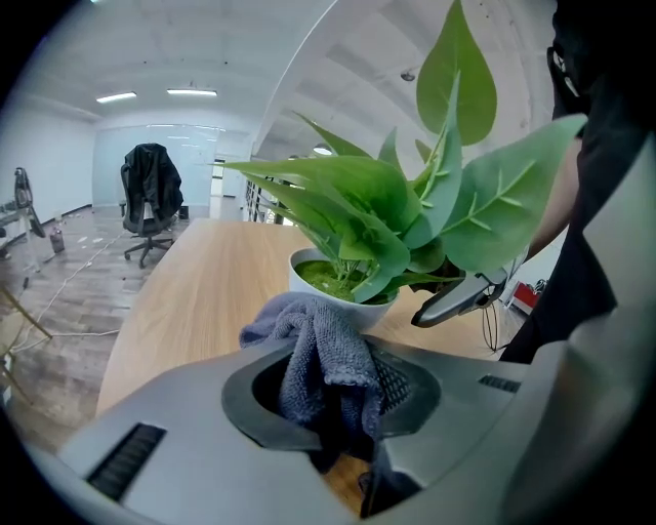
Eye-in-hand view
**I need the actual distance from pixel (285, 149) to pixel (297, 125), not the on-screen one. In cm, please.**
136.3 cm.

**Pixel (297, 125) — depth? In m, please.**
4.156 m.

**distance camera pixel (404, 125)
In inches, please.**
129.0 in.

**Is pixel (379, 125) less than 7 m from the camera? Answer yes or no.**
Yes.

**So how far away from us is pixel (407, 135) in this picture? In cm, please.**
371.1 cm.

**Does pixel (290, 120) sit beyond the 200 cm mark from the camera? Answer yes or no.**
Yes.

